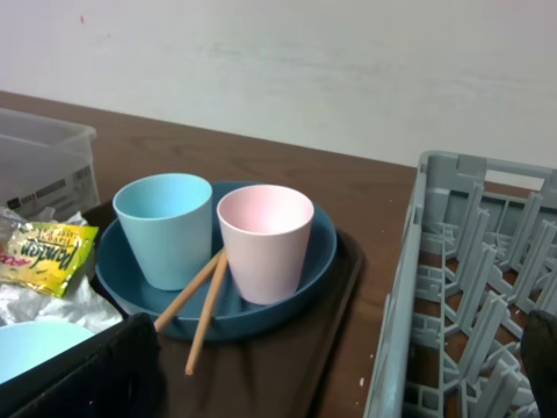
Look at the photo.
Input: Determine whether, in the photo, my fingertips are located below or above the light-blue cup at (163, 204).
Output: below
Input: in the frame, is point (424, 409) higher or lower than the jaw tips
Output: lower
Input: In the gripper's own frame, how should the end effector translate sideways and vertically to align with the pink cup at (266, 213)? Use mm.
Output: left 58 millimetres, down 69 millimetres
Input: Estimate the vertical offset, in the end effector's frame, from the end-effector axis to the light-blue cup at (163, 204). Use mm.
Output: down 65 millimetres
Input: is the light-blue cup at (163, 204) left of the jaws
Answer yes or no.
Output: yes
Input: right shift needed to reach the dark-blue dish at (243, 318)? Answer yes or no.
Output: no
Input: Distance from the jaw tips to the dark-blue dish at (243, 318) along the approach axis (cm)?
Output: 13.7 centimetres
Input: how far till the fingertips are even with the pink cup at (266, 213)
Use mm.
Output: 224 millimetres
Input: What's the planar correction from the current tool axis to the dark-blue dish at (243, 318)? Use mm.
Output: left 63 millimetres, down 111 millimetres
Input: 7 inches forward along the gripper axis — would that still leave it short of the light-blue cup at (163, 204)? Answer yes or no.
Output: yes
